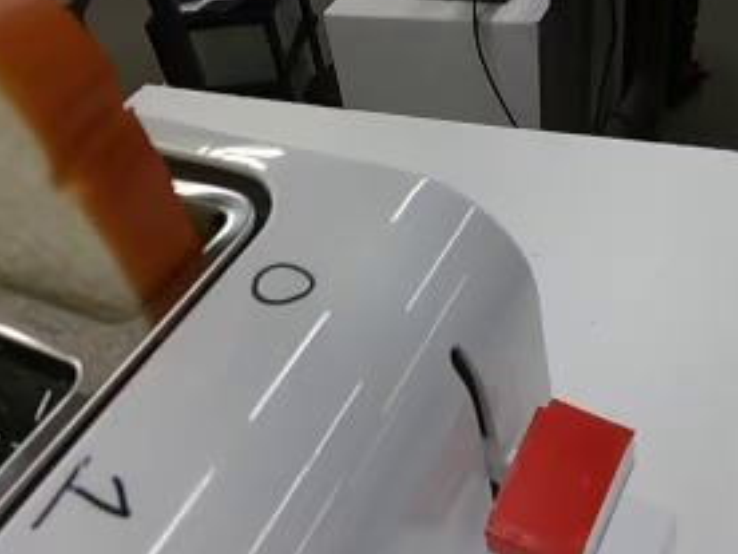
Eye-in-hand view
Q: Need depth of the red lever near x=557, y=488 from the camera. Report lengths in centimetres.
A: 16.2 cm
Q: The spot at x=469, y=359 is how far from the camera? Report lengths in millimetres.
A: 162 mm
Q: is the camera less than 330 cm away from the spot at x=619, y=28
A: Yes
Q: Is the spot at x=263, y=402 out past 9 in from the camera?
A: No
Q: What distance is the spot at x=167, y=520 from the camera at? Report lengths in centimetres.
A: 12.7 cm
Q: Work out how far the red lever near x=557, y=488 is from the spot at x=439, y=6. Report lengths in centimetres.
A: 124.7 cm
